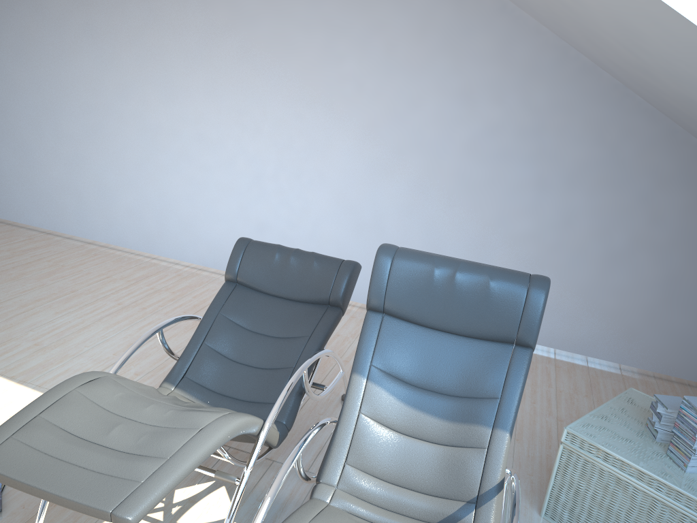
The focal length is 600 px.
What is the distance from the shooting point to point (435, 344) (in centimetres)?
254

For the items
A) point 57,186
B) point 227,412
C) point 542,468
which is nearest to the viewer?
point 227,412

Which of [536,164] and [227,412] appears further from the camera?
[536,164]

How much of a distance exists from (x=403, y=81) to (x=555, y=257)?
71.0 inches

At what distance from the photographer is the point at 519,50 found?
4.39 meters

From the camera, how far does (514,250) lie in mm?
4766

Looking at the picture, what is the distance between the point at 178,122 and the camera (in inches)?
212

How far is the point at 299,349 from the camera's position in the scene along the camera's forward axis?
308 centimetres

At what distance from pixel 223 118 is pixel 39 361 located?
252 cm

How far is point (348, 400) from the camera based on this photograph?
2.46 m

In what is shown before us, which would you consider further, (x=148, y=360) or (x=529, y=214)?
(x=529, y=214)

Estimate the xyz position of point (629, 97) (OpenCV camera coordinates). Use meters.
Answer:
(1.98, -1.15, 4.25)

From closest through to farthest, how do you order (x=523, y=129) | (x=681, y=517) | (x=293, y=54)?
(x=681, y=517) < (x=523, y=129) < (x=293, y=54)

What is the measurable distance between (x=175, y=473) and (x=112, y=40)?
4638 millimetres

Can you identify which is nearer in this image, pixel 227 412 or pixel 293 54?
pixel 227 412

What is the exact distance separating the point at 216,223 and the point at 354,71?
1.86 metres

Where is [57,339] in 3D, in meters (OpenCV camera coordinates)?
(-1.96, 0.52, 4.06)

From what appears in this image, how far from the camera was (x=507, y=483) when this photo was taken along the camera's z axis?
8.79ft

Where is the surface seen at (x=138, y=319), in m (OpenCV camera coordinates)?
(-1.57, 0.43, 4.51)

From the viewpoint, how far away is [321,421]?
2386 mm

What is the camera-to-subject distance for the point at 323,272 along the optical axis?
3.33m

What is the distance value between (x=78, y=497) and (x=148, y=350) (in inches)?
93.8

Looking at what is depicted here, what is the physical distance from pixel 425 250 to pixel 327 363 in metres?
1.37
